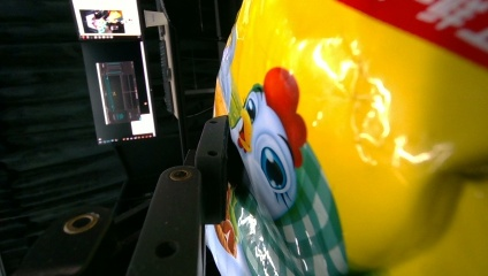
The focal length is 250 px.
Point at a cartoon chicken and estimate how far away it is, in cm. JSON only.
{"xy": [268, 132], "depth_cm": 7.5}
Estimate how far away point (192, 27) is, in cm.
111.0
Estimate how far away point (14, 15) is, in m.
1.803
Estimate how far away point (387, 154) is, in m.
0.047
